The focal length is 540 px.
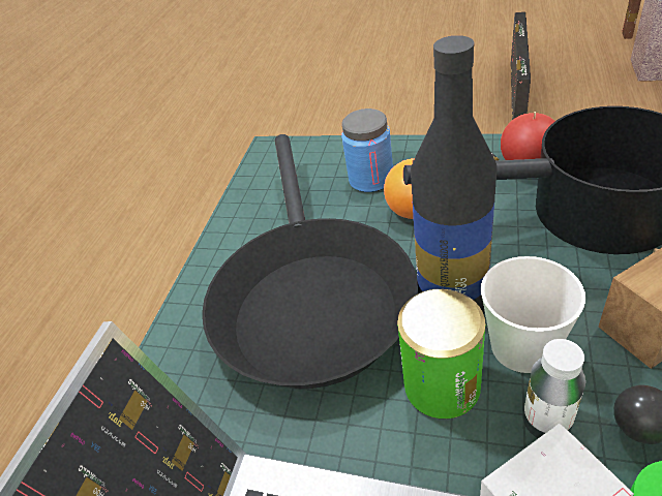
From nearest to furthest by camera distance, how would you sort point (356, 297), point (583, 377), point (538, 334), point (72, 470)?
point (72, 470) < point (583, 377) < point (538, 334) < point (356, 297)

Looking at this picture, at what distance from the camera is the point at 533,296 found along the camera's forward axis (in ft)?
1.81

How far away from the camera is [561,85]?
2.26m

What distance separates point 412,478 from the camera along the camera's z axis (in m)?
0.48

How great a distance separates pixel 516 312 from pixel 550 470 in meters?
0.18

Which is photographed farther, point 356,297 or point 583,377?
point 356,297

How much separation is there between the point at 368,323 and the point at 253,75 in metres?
2.41

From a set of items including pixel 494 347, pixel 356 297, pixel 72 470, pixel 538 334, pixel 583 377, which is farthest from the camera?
pixel 356 297

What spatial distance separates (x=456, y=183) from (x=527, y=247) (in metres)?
0.24

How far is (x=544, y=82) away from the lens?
7.547 feet

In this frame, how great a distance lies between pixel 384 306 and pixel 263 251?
170 mm

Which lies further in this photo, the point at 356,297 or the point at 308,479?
the point at 356,297

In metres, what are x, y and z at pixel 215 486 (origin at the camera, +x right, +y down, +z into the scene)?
(-0.099, 0.206, 0.467)

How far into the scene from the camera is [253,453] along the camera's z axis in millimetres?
521

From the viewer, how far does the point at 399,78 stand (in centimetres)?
251.8

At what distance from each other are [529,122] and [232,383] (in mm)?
500

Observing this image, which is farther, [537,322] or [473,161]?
[537,322]

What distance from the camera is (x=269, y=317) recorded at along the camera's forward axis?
634 millimetres

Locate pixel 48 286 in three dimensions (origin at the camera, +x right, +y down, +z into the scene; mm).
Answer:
(-964, 132, 1847)

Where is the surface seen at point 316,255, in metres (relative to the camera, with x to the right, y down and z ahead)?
(-0.019, 0.010, 0.694)

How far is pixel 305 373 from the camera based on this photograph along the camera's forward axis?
1.875 feet

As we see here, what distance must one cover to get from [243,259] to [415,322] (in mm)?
275

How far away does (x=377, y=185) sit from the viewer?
30.06 inches
